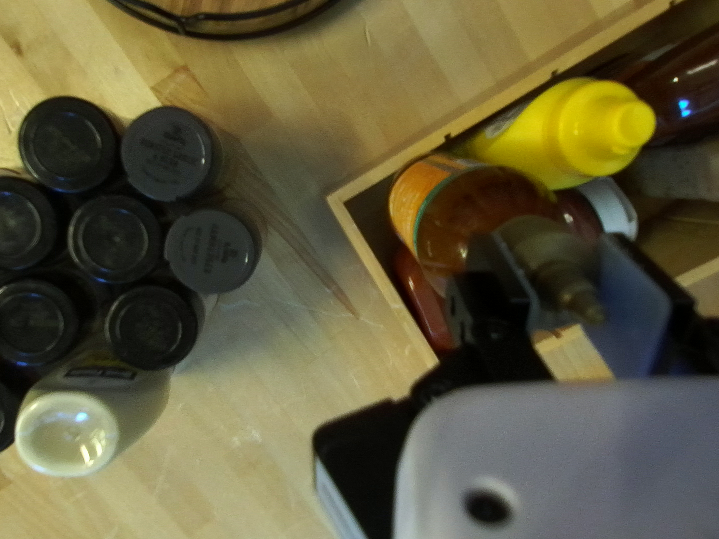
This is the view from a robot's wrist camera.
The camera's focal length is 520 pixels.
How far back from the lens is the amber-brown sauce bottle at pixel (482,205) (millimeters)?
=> Roughly 186 millimetres.
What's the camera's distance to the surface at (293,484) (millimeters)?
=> Roughly 390 millimetres.
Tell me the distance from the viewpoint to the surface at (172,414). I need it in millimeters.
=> Roughly 369 millimetres.
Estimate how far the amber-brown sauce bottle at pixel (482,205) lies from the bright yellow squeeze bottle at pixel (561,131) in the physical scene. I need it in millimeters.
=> Roughly 73 millimetres.
